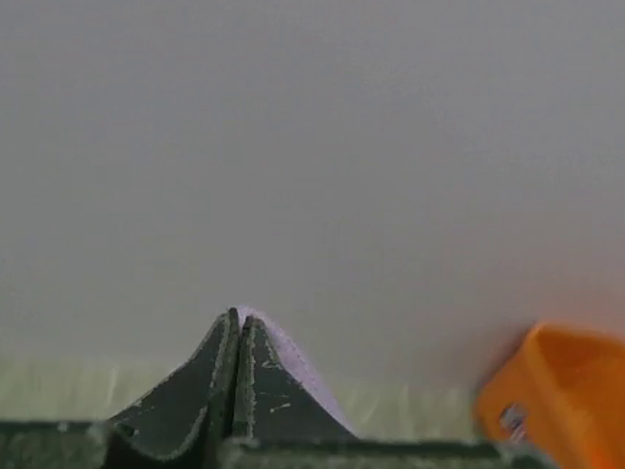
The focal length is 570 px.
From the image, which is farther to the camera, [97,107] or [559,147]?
[559,147]

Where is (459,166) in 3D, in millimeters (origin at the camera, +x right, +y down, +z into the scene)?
(145, -67, 576)

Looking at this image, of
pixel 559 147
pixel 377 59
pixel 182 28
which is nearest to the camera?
pixel 182 28

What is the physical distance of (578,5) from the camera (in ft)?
1.565

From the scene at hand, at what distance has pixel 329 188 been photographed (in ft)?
1.836

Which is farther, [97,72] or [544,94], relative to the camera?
[544,94]

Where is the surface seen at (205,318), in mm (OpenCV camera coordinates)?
(-126, 98, 653)

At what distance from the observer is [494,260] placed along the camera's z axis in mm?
703

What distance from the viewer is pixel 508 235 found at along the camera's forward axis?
0.674 metres

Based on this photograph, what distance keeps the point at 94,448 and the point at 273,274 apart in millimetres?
599

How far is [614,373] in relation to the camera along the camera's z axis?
936 mm

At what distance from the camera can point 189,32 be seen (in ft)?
1.374

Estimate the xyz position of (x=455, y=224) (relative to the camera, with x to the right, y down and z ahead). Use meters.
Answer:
(0.156, -0.011, 0.638)

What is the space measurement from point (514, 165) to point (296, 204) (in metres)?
0.225

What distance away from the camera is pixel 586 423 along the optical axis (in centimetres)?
95.7

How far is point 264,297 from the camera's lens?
0.658 metres

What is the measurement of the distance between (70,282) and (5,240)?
8.2 cm

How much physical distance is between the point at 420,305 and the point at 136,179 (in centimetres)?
40.3

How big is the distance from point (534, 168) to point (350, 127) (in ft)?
0.709

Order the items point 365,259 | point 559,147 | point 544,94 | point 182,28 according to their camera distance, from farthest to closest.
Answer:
1. point 365,259
2. point 559,147
3. point 544,94
4. point 182,28

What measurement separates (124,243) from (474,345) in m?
0.536

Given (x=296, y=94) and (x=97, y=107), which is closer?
(x=97, y=107)

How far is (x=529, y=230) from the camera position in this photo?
673 millimetres
